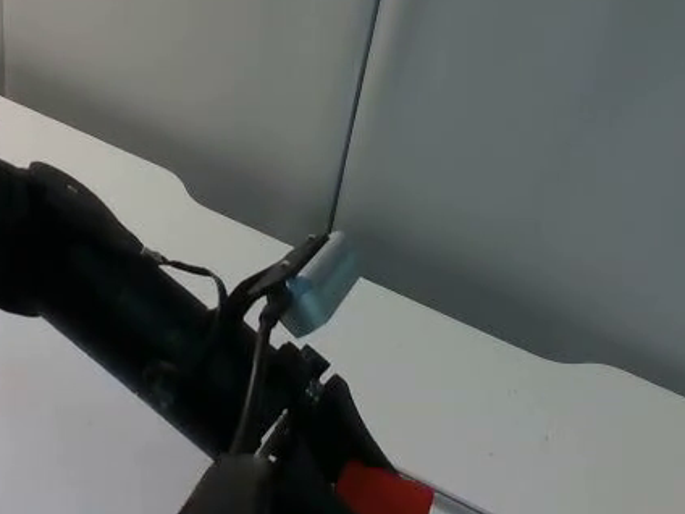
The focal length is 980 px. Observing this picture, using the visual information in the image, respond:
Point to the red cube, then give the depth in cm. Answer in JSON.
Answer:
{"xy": [386, 500], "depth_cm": 48.9}

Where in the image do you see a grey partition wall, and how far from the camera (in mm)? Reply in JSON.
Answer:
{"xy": [571, 88], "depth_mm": 737}

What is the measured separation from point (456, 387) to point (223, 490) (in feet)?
2.132

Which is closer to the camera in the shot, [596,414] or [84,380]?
[84,380]

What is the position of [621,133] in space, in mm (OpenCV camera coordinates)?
(205, -91, 737)

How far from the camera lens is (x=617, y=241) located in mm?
780

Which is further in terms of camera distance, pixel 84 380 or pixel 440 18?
pixel 440 18

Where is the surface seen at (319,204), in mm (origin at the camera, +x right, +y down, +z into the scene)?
(-21, -48, 902)

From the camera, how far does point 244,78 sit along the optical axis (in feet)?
2.872

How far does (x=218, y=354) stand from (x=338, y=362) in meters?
0.294

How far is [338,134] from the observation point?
85.4cm

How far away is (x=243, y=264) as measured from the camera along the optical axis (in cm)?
81.3

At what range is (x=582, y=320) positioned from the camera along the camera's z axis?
83.0cm

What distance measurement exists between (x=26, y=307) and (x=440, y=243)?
472 millimetres

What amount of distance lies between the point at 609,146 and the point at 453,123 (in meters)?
0.124

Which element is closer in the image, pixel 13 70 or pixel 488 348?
pixel 488 348

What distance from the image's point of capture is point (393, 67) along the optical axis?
79.8 cm

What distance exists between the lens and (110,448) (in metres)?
0.615

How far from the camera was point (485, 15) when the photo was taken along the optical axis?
0.742m
